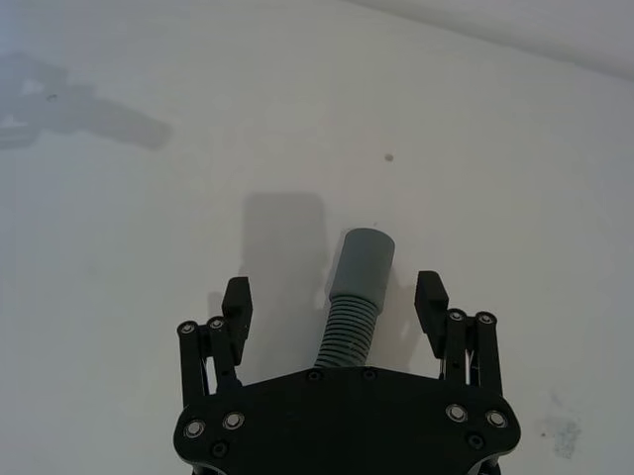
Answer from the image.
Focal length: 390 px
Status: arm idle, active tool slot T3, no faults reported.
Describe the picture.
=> A black two-fingered gripper is over a pale surface, with a grey ribbed hose with a smooth cylindrical end between its fingers and shadows cast nearby.
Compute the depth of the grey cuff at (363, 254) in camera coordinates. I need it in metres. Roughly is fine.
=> approximately 0.20 metres
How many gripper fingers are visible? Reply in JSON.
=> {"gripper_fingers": 2}
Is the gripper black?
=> Yes, the gripper is black.
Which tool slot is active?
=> Tool slot T3.
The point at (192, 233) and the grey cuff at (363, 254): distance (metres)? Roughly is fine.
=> approximately 0.11 metres
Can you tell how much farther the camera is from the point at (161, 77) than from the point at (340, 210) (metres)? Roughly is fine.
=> approximately 0.05 metres
